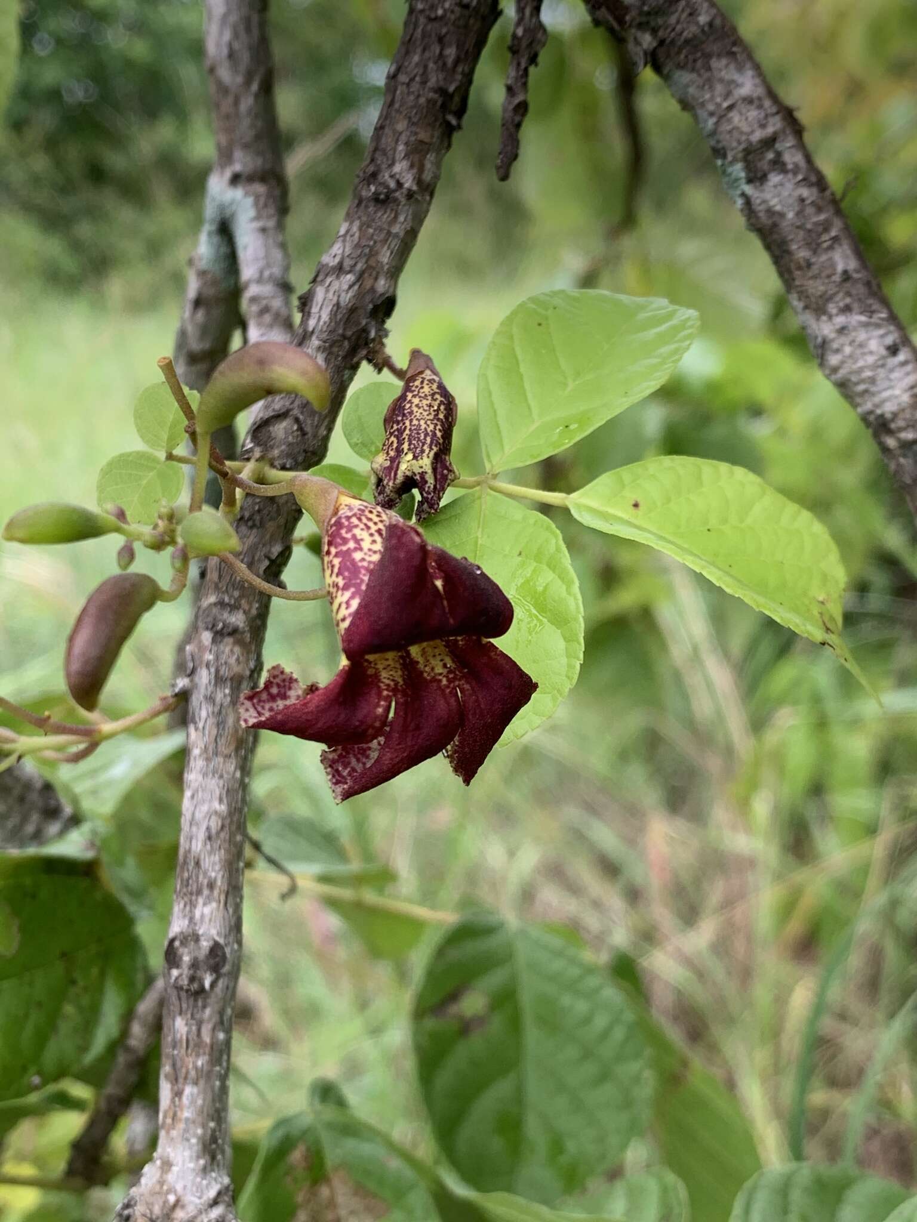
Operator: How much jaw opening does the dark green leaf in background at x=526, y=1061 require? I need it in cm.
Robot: To grasp the dark green leaf in background at x=526, y=1061, the gripper must open about 5.6 cm.
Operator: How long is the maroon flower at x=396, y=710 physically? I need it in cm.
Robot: Along its longest axis, the maroon flower at x=396, y=710 measures 4.0 cm.
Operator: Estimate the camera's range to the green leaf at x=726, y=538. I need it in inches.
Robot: The z-distance from the camera to the green leaf at x=726, y=538 is 8.5 in.
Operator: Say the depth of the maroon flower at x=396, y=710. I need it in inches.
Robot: The maroon flower at x=396, y=710 lies at roughly 7.0 in from the camera.
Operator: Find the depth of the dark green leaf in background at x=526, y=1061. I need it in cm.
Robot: Measured from the camera, the dark green leaf in background at x=526, y=1061 is 33.1 cm away.
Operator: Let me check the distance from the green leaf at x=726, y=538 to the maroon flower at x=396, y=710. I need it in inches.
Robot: Measured in 3D, the distance from the green leaf at x=726, y=538 to the maroon flower at x=396, y=710 is 2.8 in.
